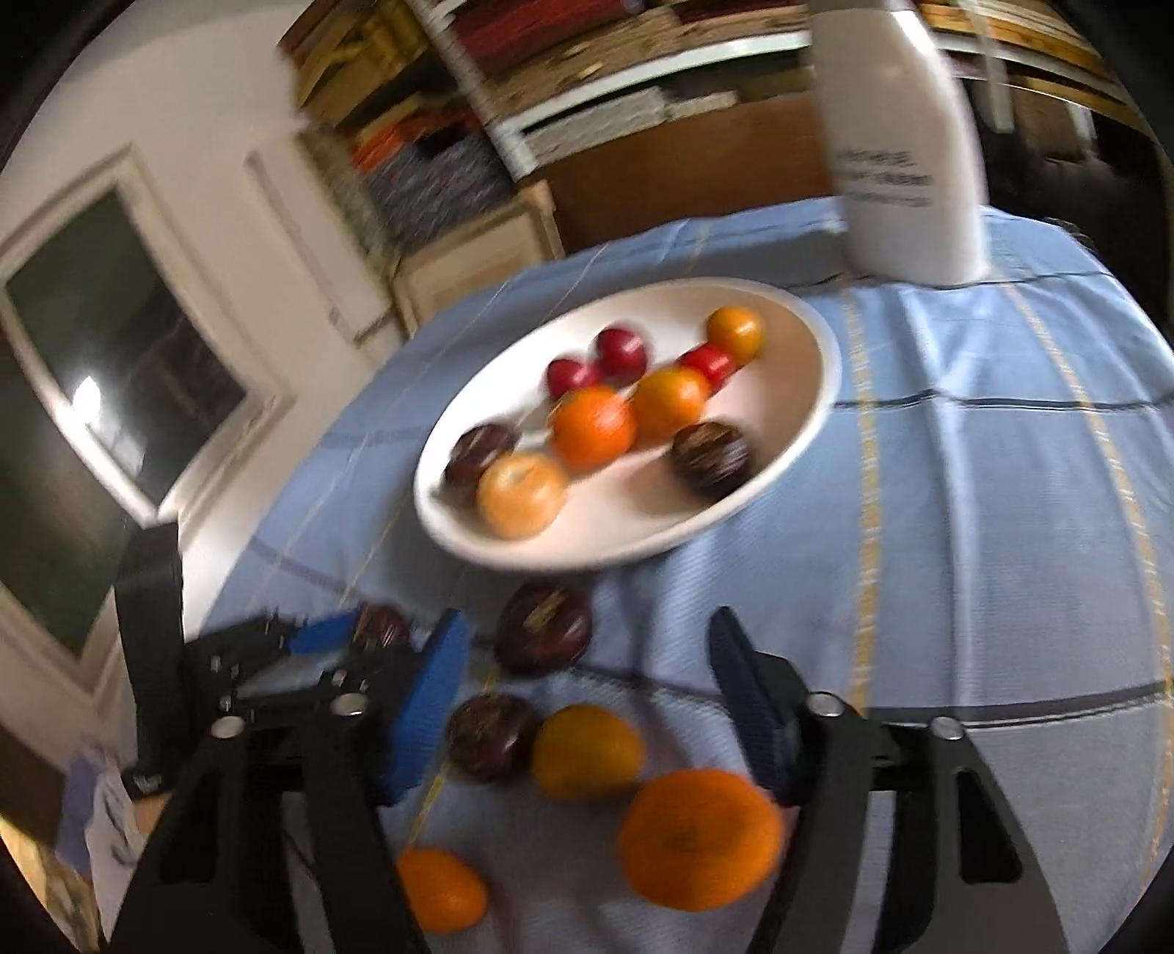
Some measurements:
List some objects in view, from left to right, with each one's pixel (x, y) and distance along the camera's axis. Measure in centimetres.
- white bowl: [633, 508]; 22.1 cm
- red tomato: [714, 363]; 24.0 cm

